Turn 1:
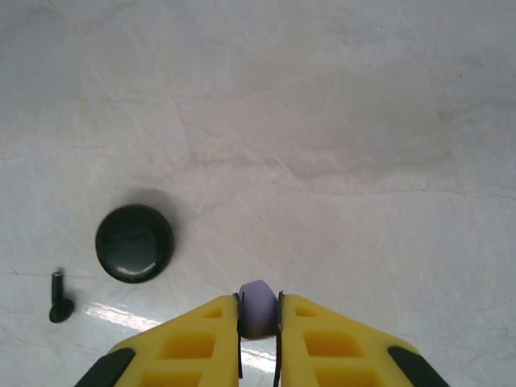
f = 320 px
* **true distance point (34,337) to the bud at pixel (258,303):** 22 cm
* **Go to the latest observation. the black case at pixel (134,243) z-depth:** 19 cm
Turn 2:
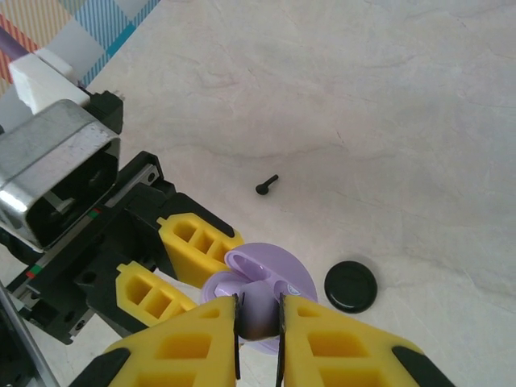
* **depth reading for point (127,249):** 17 cm
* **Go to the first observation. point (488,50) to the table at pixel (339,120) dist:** 9 cm
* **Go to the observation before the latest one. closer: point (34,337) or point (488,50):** Point (488,50)
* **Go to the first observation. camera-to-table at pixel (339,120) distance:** 19 cm
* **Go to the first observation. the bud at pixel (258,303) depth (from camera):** 9 cm
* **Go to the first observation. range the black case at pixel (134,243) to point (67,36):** 15 cm
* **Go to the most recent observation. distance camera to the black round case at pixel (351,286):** 30 cm
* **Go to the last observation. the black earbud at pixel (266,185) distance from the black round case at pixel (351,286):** 15 cm
